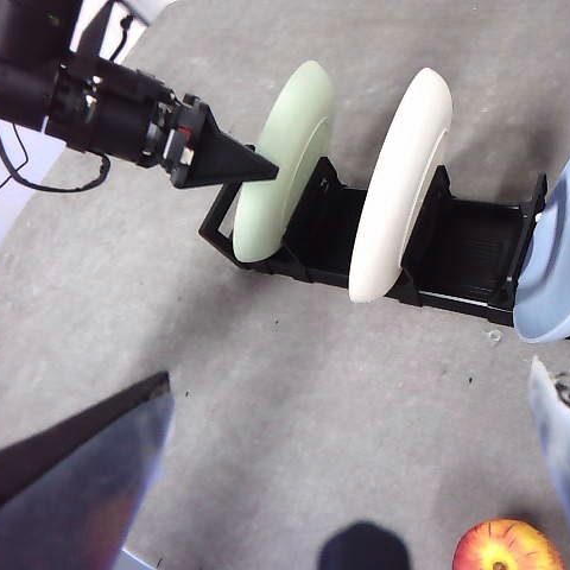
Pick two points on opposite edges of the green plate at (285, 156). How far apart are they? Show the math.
Physical size ≈ 18.5 cm
Opposite edges: (236, 260), (326, 74)
Size in the image = √((326 - 236)² + (260 - 74)²) = 207 px
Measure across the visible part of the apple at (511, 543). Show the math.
Physical size ≈ 6.0 cm
Opposite edges: (457, 543), (552, 543)
Size in the image = 552 - 457 = 95 px
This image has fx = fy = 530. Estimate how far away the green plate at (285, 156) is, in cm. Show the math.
Distance from the camera = focal length × physical size / size in the image = 530 × 18.5 / 207 = 47.4 cm
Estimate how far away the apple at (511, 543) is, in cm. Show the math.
Distance from the camera = focal length × physical size / size in the image = 530 × 6.0 / 95 = 33.5 cm
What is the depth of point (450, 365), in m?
0.47
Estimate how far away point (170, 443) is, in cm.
55.0
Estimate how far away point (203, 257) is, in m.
0.66
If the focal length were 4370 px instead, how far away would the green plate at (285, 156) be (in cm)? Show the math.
Distance from the camera = focal length × physical size / size in the image = 4370 × 18.5 / 207 = 390.6 cm
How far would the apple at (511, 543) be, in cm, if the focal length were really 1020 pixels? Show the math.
Distance from the camera = focal length × physical size / size in the image = 1020 × 6.0 / 95 = 64.4 cm
